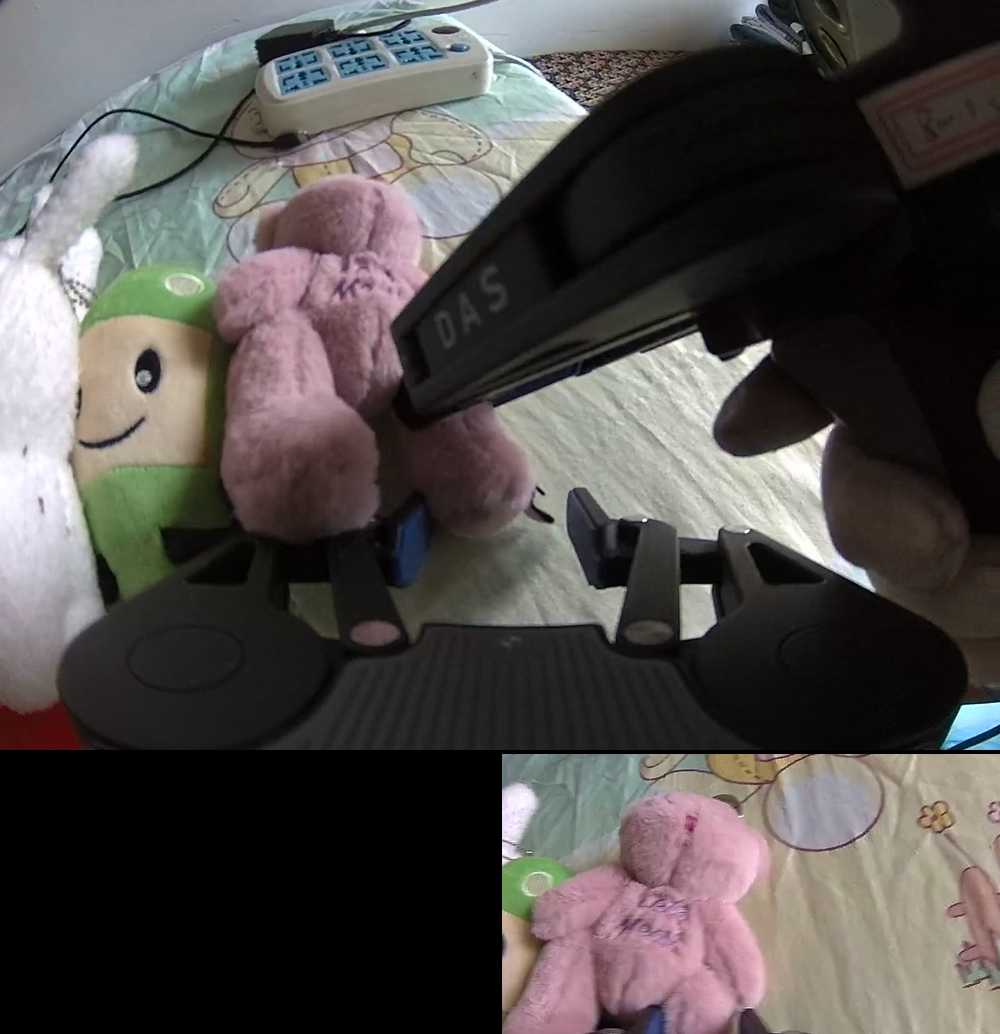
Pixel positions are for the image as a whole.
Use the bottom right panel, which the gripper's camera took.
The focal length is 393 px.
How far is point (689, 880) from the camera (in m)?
0.154
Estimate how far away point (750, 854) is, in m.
0.161
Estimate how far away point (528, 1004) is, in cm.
14.4
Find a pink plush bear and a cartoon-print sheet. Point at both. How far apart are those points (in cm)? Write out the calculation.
Pink plush bear: at (671, 914), depth ≈ 15.3 cm
Cartoon-print sheet: at (886, 947), depth ≈ 15.1 cm
Difference across the image ≈ 9.0 cm
Depth difference = 15.3 - 15.1 = 0.2 cm
Straight-line distance = sqrt(difference across the image^2 + depth difference^2) = sqrt(9.0^2 + 0.2^2) = 9.0 cm
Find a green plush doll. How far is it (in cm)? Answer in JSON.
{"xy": [503, 942], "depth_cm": 16.7}
